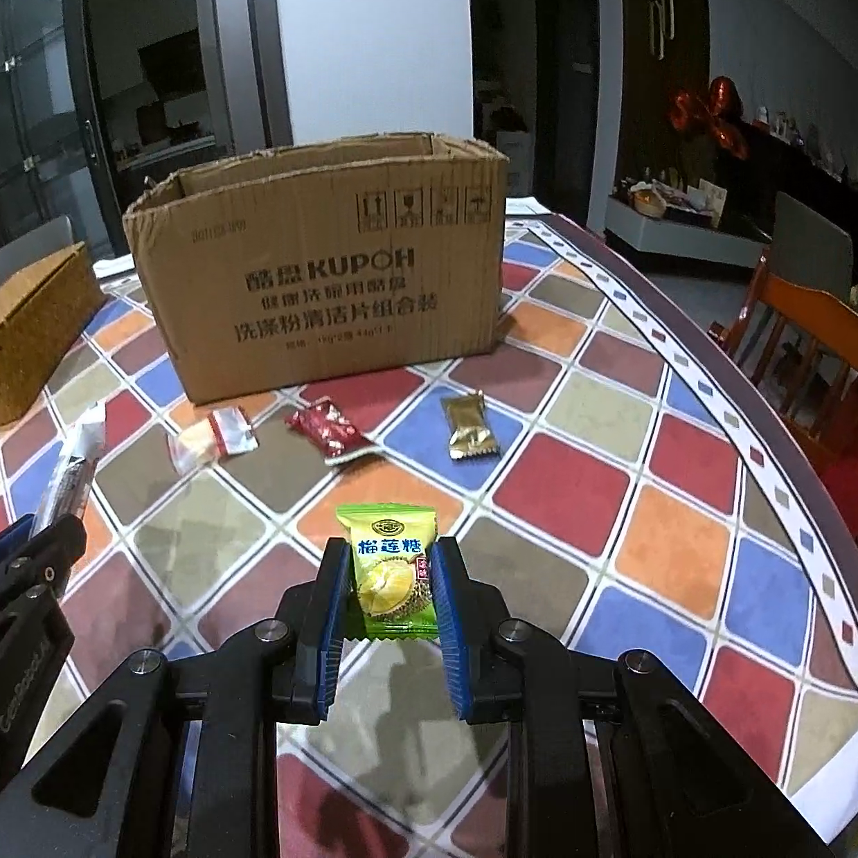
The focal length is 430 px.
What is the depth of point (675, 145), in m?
1.65
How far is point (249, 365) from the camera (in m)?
0.28
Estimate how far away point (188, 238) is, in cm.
20.4
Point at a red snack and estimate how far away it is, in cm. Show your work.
Position in the image: (320, 422)
Edges: (319, 449), (348, 419)
Size in the image = sqrt((348 - 319)^2 + (449 - 419)^2) = 42 px
Actual size: about 2.4 cm
Distance from the camera = focal length * actual size / size in the image = 430 * 2.4 / 42 = 24.6 cm
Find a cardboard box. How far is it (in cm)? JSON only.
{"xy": [347, 256], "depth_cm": 23.5}
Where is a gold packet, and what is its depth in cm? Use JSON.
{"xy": [471, 434], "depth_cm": 24.7}
